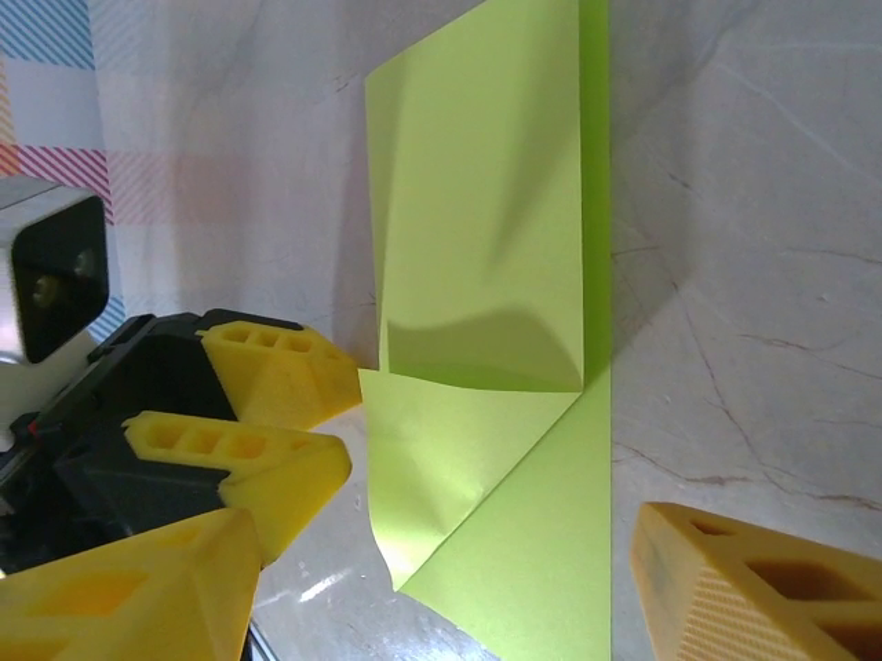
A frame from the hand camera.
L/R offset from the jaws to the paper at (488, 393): right: 1.3 cm
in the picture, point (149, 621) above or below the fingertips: below
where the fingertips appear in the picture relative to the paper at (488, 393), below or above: below
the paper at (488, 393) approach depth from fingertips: 6.2 cm
